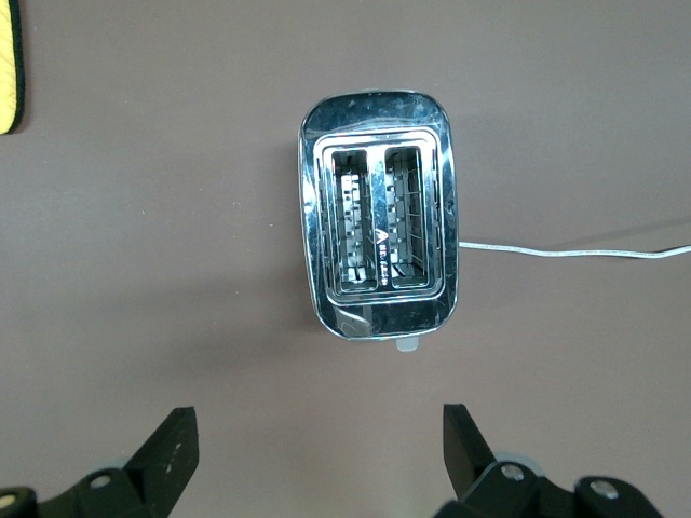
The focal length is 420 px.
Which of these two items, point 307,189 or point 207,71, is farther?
point 207,71

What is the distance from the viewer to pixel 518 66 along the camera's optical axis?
0.57 m

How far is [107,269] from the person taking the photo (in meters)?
0.59

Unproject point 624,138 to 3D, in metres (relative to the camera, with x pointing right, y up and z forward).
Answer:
(0.388, 0.171, 0.580)

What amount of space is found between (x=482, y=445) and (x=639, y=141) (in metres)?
0.63

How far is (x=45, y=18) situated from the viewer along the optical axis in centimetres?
55.2

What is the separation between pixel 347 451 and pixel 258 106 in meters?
0.52

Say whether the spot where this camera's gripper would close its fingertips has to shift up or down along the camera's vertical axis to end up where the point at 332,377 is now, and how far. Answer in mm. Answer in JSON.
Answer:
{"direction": "down", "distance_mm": 113}

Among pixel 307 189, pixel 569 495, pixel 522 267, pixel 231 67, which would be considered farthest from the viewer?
pixel 522 267

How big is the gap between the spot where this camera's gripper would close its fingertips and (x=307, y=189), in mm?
280

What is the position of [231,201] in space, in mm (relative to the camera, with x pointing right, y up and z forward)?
(-163, 83, 586)

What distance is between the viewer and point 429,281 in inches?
16.69

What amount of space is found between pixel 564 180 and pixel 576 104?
0.345 ft

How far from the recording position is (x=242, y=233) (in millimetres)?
592

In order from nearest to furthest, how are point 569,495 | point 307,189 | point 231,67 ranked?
point 569,495, point 307,189, point 231,67

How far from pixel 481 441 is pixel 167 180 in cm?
56.7

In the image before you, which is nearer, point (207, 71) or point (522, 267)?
point (207, 71)

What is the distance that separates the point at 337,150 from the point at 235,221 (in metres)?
0.24

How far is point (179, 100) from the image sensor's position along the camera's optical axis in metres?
0.57

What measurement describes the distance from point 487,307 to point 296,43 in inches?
17.92

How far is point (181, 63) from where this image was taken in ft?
1.84

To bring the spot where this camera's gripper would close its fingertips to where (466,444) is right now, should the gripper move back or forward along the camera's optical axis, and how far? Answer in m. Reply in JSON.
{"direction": "back", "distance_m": 0.042}

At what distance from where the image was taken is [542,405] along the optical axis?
0.63 meters

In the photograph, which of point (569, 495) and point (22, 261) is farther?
point (22, 261)

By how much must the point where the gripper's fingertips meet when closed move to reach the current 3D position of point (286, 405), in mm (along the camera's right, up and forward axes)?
(-81, -157, 461)

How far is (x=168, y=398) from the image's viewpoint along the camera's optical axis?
61.9 cm

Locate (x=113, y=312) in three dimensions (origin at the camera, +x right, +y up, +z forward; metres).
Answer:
(-0.339, -0.075, 0.601)
